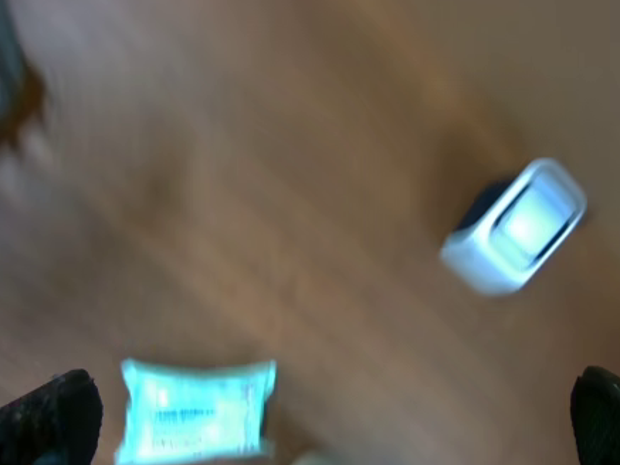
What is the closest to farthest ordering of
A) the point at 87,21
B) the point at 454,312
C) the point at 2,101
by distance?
the point at 2,101 < the point at 87,21 < the point at 454,312

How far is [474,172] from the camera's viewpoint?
552 mm

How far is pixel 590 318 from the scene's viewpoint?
0.592 metres

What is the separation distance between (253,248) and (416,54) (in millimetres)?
304

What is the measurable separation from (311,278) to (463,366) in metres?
0.211

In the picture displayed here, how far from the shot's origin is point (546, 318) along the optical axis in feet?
1.862

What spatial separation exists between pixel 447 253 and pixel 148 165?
12.86 inches

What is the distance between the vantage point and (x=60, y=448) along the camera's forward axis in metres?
0.084

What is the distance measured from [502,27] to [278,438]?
468mm

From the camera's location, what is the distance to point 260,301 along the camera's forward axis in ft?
1.494

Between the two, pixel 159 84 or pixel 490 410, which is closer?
pixel 159 84

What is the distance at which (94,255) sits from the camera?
413mm

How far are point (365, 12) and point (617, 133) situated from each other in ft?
1.006

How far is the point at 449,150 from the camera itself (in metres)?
0.544

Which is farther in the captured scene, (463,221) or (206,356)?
(463,221)

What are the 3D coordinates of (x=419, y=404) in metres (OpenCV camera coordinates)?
(0.121, 0.190, 0.499)

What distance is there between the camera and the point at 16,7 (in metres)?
0.413

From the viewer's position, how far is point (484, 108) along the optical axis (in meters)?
0.554

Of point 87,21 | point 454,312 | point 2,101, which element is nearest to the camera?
point 2,101

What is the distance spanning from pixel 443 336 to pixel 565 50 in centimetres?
32.3

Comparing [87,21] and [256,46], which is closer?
[87,21]

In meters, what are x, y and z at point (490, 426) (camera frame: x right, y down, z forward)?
(0.212, 0.227, 0.525)

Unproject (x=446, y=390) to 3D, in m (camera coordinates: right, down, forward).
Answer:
(0.155, 0.179, 0.511)
